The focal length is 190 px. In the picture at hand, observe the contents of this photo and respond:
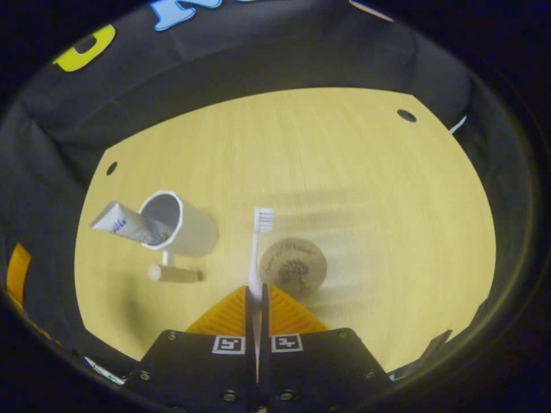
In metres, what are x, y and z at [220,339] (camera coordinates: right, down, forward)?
(-0.023, 0.070, 0.061)

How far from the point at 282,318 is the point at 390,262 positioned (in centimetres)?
22.1

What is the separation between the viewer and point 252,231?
11.16 inches

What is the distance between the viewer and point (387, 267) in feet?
0.742

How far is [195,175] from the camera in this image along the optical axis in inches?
13.45

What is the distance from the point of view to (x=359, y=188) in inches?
11.07

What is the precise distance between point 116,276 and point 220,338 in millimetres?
409

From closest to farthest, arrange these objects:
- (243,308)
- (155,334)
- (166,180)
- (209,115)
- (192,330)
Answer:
1. (192,330)
2. (243,308)
3. (155,334)
4. (166,180)
5. (209,115)

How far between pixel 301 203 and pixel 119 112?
21.59 inches

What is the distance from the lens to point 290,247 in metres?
0.264

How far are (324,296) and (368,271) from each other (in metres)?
0.077

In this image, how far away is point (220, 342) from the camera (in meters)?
0.058

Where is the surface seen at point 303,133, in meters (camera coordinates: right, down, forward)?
(0.060, -0.167, 0.344)

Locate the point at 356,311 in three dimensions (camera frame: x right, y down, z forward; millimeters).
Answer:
(123, 170, 208)

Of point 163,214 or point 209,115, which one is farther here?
point 209,115

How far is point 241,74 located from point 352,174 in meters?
0.325

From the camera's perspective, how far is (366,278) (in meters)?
0.227

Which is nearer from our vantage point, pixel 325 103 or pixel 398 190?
pixel 398 190

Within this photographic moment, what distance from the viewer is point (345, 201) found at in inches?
10.89

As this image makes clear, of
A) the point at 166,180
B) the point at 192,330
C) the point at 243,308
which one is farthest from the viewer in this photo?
the point at 166,180

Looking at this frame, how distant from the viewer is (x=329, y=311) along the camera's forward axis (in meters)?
0.216

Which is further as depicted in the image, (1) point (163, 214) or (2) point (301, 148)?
(2) point (301, 148)

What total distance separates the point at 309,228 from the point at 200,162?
0.866ft
